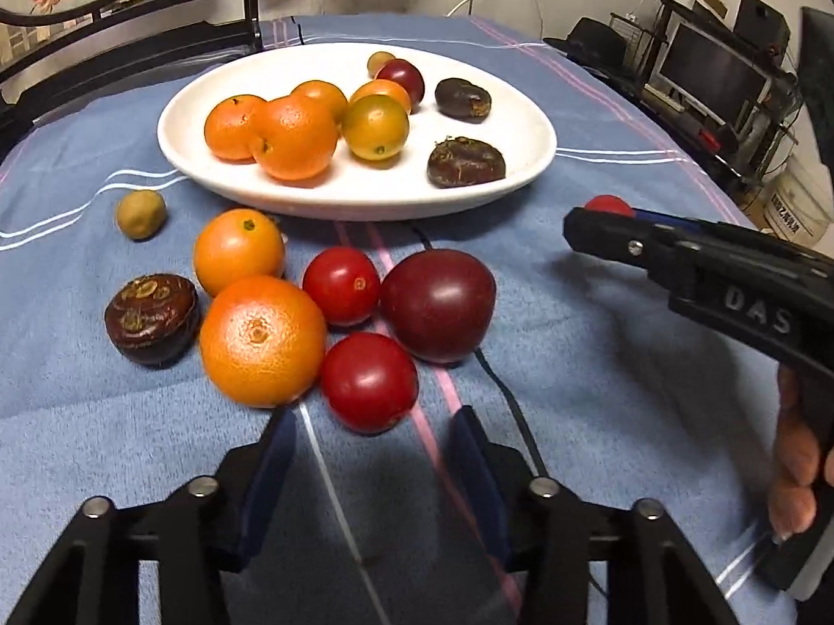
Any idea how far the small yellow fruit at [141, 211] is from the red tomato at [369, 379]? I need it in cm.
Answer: 14.5 centimeters
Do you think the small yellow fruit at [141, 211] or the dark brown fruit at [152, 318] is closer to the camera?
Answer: The dark brown fruit
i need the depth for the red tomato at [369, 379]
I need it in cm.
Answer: 10.9 centimeters
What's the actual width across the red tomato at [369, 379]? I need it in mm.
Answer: 29 millimeters
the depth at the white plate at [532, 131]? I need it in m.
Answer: 0.213 meters
